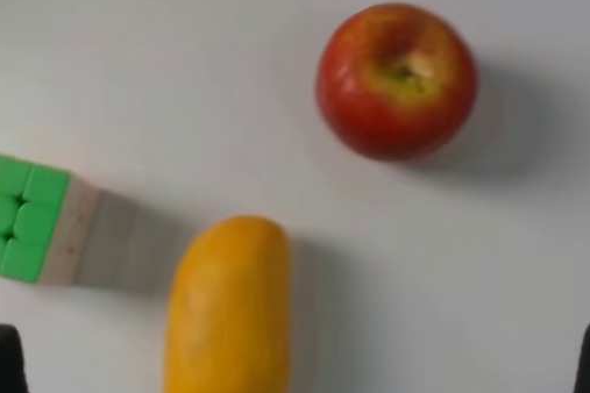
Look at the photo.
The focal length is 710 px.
Prompt: To set a cup down as far from the apple as possible, which side of the image should it go on, right or left?
(a) left
(b) right
Response: (a) left

Prompt: In a copy of this image mirrored top-to-bottom, is the cube near (x=13, y=218) to the left or right of the apple?
(a) left
(b) right
Response: (a) left

